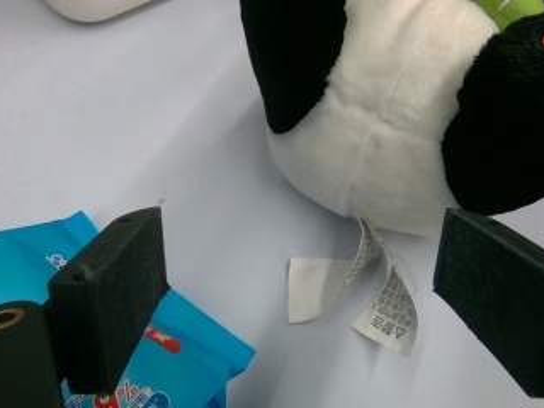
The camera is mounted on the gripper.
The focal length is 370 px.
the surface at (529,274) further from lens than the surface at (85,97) no
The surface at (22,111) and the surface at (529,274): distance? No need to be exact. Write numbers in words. two hundred eighty-six millimetres
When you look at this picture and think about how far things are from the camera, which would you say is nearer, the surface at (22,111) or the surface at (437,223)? the surface at (437,223)
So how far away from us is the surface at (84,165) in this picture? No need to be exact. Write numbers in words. two hundred twenty-seven millimetres
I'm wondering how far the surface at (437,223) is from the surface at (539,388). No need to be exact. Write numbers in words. one hundred eight millimetres
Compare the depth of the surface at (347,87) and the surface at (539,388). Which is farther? the surface at (347,87)
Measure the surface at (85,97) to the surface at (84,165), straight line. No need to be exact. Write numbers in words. fifty-seven millimetres
